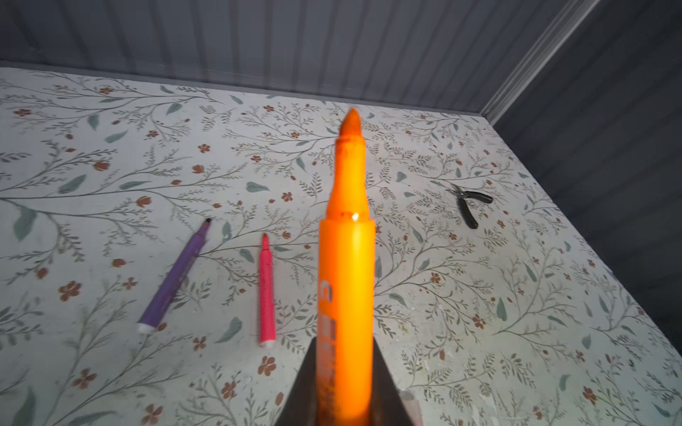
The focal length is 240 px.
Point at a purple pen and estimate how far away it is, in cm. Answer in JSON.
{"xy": [157, 308], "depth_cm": 22.7}
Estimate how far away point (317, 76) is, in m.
0.518
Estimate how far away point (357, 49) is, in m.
0.496
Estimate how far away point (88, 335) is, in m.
0.213
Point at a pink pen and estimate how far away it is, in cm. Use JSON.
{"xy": [268, 334], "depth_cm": 24.0}
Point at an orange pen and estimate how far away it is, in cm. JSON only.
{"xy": [346, 227], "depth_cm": 5.8}
